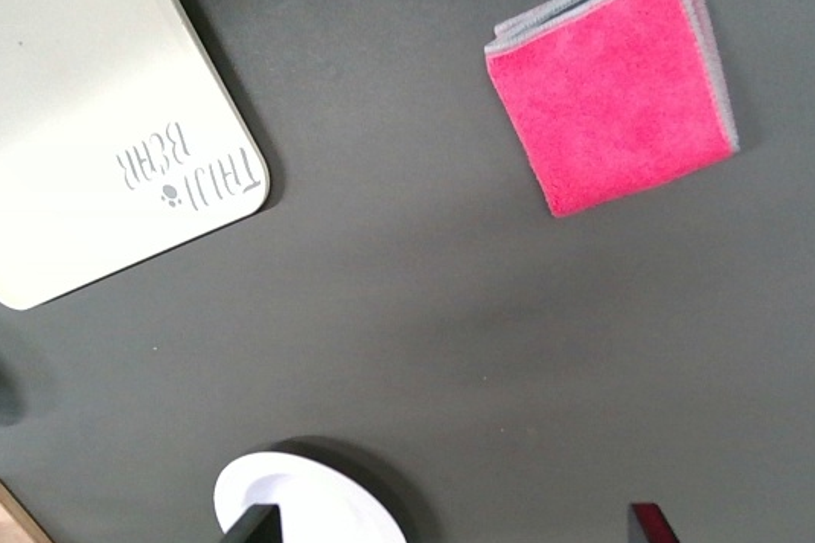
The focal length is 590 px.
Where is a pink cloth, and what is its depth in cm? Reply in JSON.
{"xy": [611, 92], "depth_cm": 34.9}
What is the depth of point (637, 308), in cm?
42.0
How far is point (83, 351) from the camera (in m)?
0.618
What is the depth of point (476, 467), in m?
0.534
